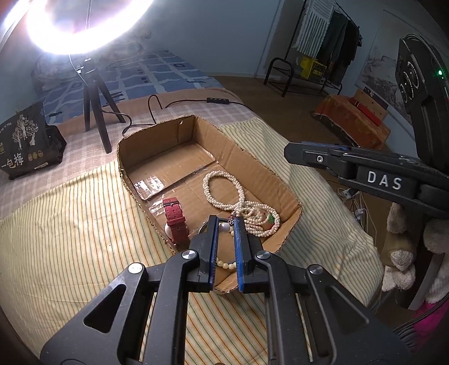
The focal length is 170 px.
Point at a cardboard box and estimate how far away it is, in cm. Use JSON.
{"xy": [164, 160], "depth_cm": 30.2}
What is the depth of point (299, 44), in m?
1.28
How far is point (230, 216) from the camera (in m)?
0.26
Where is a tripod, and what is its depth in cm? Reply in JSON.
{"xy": [92, 79], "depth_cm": 22.0}
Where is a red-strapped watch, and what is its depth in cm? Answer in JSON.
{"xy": [176, 231], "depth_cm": 18.2}
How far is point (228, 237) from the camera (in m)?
0.24
